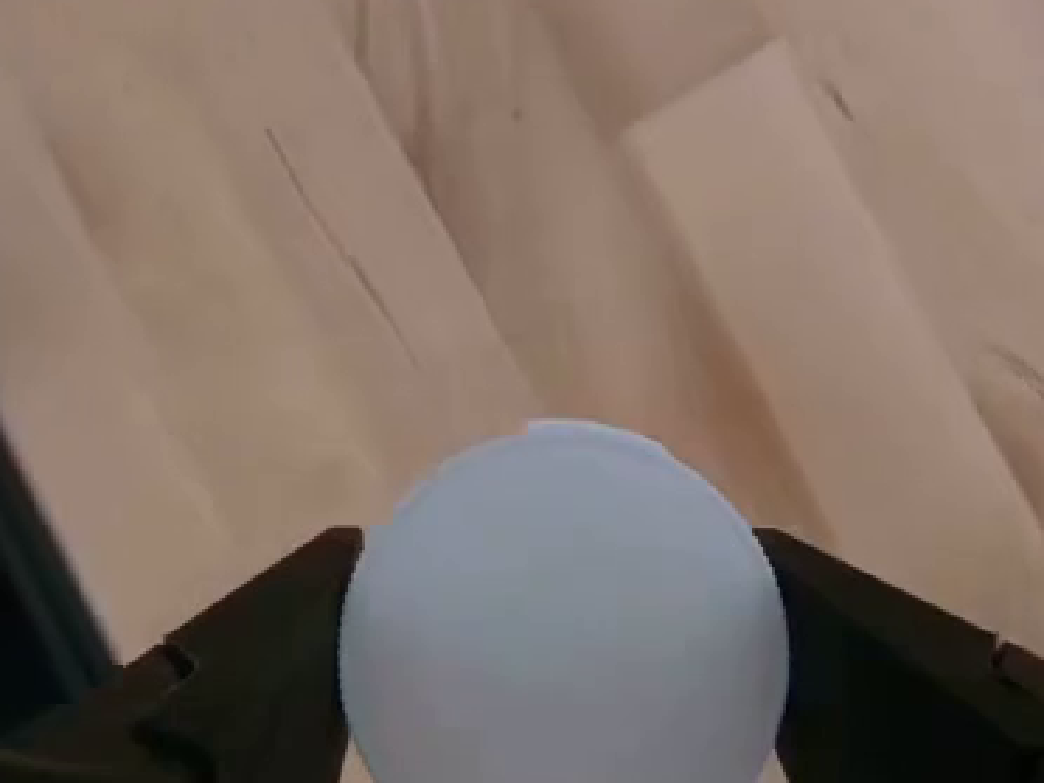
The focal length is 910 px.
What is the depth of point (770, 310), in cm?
21.6
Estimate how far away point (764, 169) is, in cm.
21.4
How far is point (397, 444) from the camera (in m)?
0.239
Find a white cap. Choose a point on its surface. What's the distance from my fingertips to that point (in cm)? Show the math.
Where the fingertips would meet: pixel (560, 562), depth ≈ 10.9 cm
White cap: pixel (568, 630), depth ≈ 8.9 cm
Ahead = object depth - fingertip depth = 8.9 - 10.9 = -2.0 cm
Right of the fingertips ≈ -0.1 cm
Down from the fingertips ≈ 0.3 cm
Total distance = √(ahead² + right² + down²) = √((-2.0)² + (-0.1)² + 0.3²) = 2.0 cm
